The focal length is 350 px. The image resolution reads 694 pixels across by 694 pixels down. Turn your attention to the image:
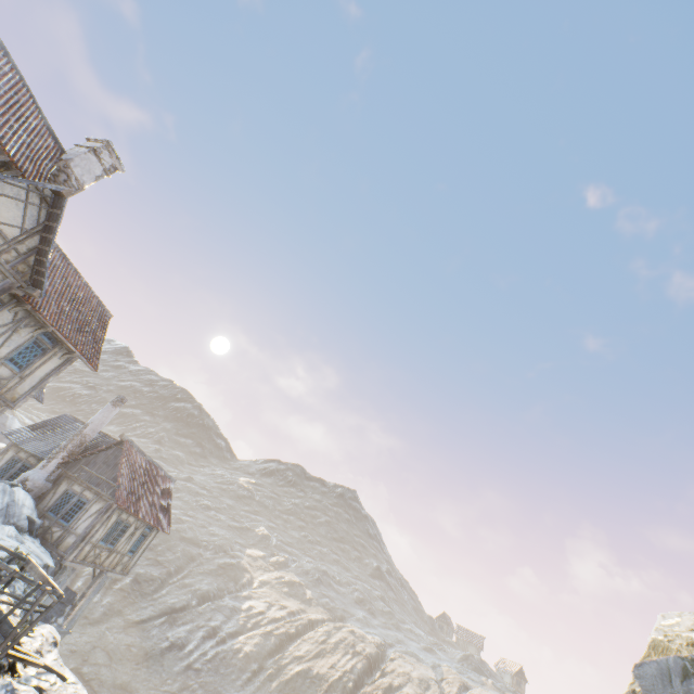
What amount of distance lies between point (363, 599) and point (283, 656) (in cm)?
3425

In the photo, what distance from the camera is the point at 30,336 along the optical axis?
13.9m

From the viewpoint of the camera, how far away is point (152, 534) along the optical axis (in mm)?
23172

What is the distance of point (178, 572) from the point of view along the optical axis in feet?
153

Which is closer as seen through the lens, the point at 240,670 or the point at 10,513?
the point at 10,513

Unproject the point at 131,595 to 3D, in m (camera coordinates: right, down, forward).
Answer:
(-23.79, 27.50, 38.34)

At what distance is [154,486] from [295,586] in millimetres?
45702

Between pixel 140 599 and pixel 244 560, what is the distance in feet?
71.1

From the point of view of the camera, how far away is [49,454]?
21094mm

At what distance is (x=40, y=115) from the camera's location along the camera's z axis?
1424 cm

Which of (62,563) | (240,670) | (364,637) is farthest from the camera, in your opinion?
(364,637)

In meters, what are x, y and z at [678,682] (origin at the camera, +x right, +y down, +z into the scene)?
(14.83, 15.03, 15.54)

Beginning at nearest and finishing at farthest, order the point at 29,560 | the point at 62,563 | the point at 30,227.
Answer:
the point at 29,560
the point at 30,227
the point at 62,563

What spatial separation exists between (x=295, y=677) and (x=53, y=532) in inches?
1282

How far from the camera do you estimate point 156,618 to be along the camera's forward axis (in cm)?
3725

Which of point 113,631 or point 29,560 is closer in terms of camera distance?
point 29,560

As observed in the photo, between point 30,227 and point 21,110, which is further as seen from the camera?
point 21,110

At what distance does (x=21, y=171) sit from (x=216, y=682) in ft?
142

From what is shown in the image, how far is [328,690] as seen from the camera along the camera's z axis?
36062 millimetres

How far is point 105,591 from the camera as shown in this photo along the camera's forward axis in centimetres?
3691

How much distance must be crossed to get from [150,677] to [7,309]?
117 ft

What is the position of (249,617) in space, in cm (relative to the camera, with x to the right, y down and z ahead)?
(-1219, 3399, 4359)

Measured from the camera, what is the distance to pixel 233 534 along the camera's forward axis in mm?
67750
